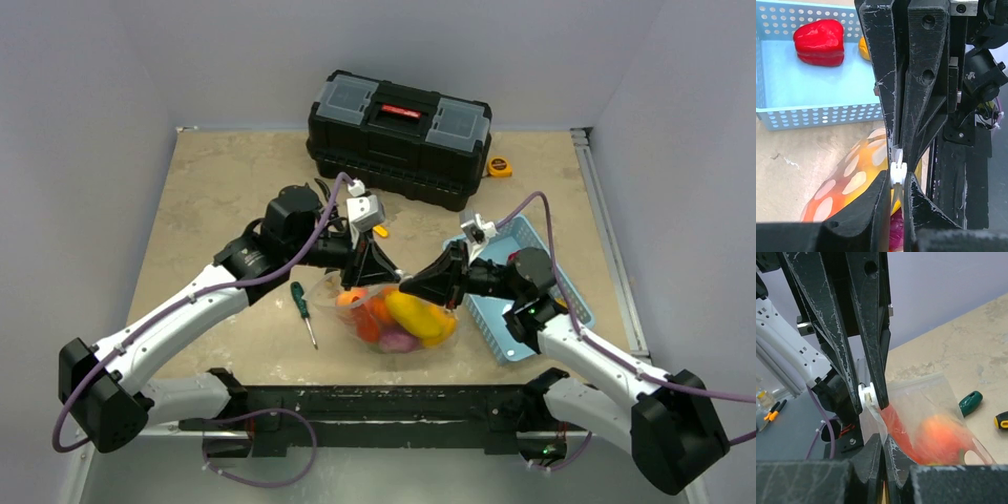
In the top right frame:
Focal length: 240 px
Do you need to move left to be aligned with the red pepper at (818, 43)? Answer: yep
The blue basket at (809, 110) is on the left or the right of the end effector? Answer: left
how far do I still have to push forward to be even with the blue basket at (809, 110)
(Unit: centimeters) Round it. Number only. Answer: 18
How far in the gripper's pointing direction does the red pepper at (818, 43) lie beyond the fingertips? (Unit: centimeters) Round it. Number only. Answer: 33
